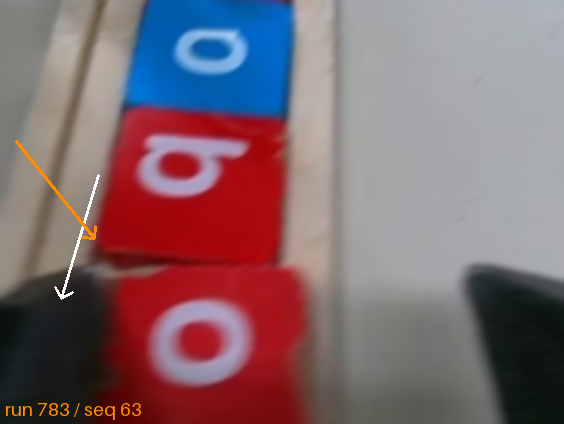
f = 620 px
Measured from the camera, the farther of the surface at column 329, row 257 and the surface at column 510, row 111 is the surface at column 510, row 111.
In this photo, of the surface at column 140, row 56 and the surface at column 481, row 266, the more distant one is the surface at column 140, row 56.
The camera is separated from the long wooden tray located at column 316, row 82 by 130 millimetres.
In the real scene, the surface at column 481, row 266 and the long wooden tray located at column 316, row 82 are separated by 52 millimetres, point to point.
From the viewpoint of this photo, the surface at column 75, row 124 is 120 millimetres away.
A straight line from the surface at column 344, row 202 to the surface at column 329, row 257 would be 14 millimetres long.
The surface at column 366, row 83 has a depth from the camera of 138 millimetres.
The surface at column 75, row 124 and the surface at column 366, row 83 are 63 millimetres apart.
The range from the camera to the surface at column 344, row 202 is 121 millimetres.
